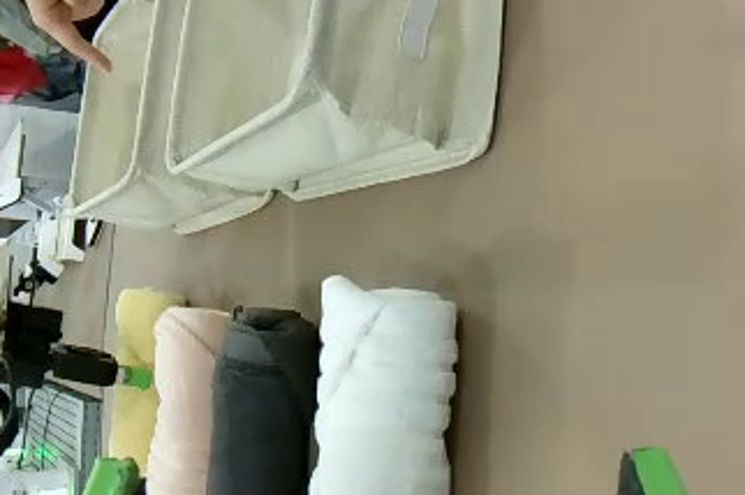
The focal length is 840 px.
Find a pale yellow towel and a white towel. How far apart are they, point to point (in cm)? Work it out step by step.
Pale yellow towel: pixel (135, 318), depth ≈ 93.7 cm
White towel: pixel (382, 479), depth ≈ 45.9 cm
Difference in the image plane ≈ 30.0 cm
Depth difference = 93.7 - 45.9 = 47.8 cm
Distance = sqrt(difference in the image plane^2 + depth difference^2) = sqrt(30.0^2 + 47.8^2) = 56.4 cm
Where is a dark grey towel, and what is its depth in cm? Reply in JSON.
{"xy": [264, 392], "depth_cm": 61.3}
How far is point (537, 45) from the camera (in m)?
0.48
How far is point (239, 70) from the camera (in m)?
0.70
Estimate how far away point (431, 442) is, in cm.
47.3
